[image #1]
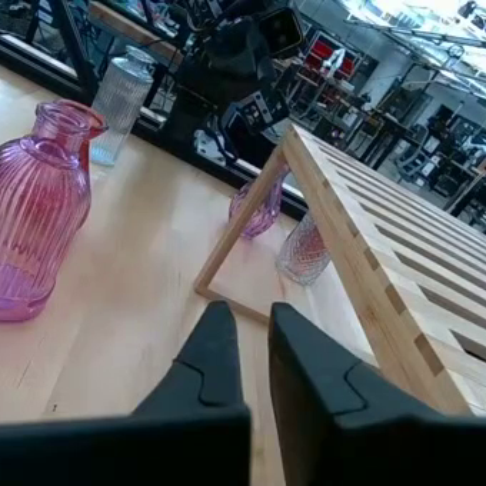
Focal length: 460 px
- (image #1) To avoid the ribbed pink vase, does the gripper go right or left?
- Right.
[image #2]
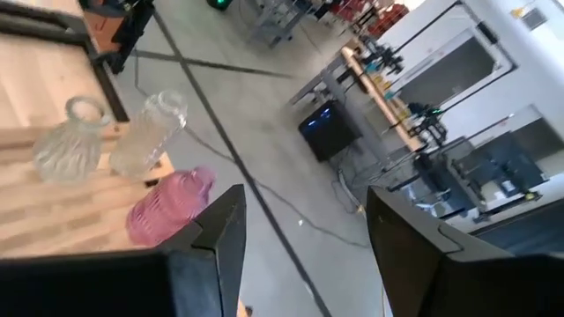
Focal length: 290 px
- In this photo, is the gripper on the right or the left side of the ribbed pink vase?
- Right.
